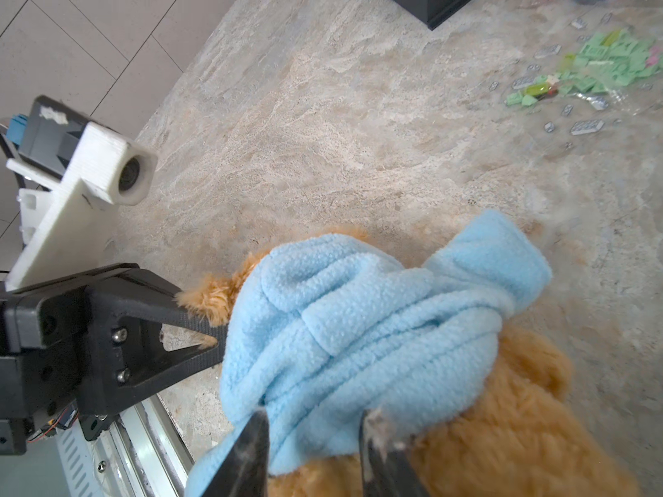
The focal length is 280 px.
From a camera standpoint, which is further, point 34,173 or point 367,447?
point 34,173

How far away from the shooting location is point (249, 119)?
38.3cm

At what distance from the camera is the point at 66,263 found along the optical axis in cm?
13.9

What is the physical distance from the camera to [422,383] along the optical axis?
103mm

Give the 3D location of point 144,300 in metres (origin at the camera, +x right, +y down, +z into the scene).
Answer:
(-0.097, 0.025, 0.135)

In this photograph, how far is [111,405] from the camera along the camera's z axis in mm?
131

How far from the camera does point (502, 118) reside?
10.37 inches

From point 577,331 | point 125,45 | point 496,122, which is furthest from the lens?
point 125,45

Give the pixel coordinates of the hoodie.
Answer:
(356, 327)

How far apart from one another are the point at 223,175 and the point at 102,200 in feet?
0.751

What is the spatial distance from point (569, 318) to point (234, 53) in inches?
20.65

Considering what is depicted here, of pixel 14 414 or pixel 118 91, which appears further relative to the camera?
pixel 118 91

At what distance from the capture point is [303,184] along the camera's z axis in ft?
1.022

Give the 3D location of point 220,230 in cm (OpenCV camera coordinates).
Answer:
(-13.6, -1.9, 32.9)

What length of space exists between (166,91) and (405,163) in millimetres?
517

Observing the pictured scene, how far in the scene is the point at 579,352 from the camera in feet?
0.618

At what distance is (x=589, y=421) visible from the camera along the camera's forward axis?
0.175 metres

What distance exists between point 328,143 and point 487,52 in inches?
6.57
